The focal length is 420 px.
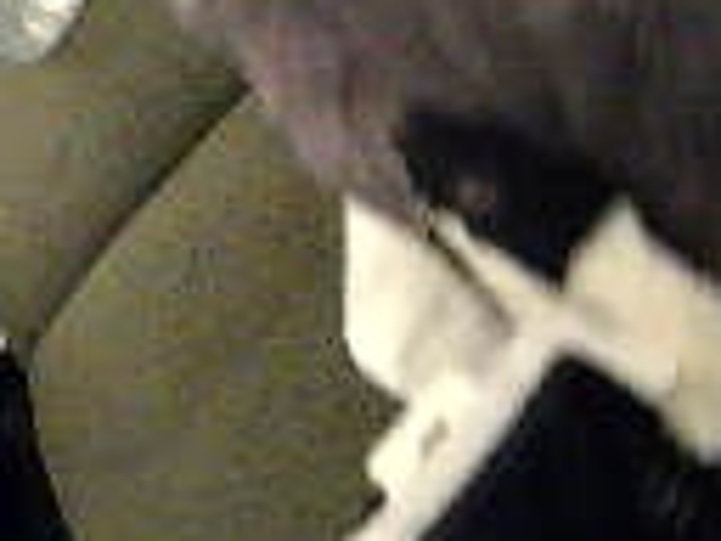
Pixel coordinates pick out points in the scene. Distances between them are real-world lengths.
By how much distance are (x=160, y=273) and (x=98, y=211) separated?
52 millimetres

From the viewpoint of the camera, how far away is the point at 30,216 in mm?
180

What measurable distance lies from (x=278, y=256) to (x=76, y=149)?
12.4 centimetres

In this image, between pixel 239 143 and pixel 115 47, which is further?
pixel 115 47

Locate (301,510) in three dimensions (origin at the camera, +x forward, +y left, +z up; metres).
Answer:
(0.108, 0.016, -0.068)

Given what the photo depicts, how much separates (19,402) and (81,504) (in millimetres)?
285

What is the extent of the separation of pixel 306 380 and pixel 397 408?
26 mm

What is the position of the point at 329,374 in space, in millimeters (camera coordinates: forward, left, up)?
(109, 8, -27)

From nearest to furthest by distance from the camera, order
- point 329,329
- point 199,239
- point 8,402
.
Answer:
point 329,329, point 199,239, point 8,402

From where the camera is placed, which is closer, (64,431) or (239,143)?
(239,143)

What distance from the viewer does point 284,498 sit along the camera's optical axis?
0.363ft

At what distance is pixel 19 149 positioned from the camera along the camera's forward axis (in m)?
0.186

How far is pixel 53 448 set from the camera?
0.166 m

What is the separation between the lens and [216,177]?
132 millimetres

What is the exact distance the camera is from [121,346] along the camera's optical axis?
0.145 metres

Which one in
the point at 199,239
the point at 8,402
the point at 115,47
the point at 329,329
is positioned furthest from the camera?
the point at 8,402

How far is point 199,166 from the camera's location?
136 millimetres

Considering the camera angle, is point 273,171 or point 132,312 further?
point 132,312

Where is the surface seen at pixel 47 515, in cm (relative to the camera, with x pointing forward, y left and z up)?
(31.8, 31.8, -24.6)

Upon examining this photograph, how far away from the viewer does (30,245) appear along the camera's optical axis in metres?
0.180

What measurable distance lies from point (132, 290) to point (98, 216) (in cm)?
4.1

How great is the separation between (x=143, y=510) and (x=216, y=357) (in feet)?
0.250

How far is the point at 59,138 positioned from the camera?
0.557 feet
